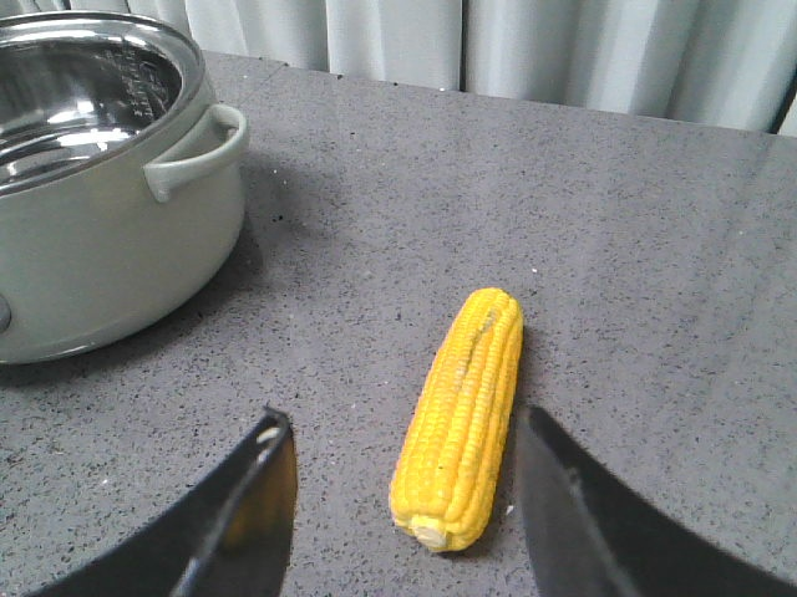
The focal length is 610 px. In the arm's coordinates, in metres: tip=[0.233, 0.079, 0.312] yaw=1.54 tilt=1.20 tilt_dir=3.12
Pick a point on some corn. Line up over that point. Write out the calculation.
Corn: pixel (462, 409)
Where the gripper would land: below the picture
Offset right in the picture ≈ 0.023 m
Offset up in the picture ≈ 0.115 m
Picture right, in the arm's axes = (cos(yaw), sin(yaw)) = (cos(1.54), sin(1.54)) = (0.031, 1.000)
Picture up, in the arm's axes = (-sin(yaw), cos(yaw)) = (-1.000, 0.031)
Move = offset right × picture right + offset up × picture up = 0.023 × (0.031, 1.000) + 0.115 × (-1.000, 0.031) = (-0.114, 0.027) m
New position = tip + move = (0.233, 0.079) + (-0.114, 0.027) = (0.119, 0.106) m
Distance to move = √((-0.114)² + 0.027²) = 0.117 m
Lined up already (within 0.02 m)? 0.117 ≥ 0.02, so no
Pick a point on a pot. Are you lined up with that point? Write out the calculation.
Pot: pixel (111, 236)
Where the gripper would land: below the picture
Offset right in the picture ≈ -0.159 m
Offset up in the picture ≈ 0.203 m
Picture right, in the arm's axes = (cos(yaw), sin(yaw)) = (cos(1.54), sin(1.54)) = (0.031, 1.000)
Picture up, in the arm's axes = (-sin(yaw), cos(yaw)) = (-1.000, 0.031)
Move = offset right × picture right + offset up × picture up = -0.159 × (0.031, 1.000) + 0.203 × (-1.000, 0.031) = (-0.208, -0.153) m
New position = tip + move = (0.233, 0.079) + (-0.208, -0.153) = (0.025, -0.074) m
Distance to move = √((-0.208)² + (-0.153)²) = 0.258 m
Lined up (within 0.02 m)? 0.258 ≥ 0.02, so no
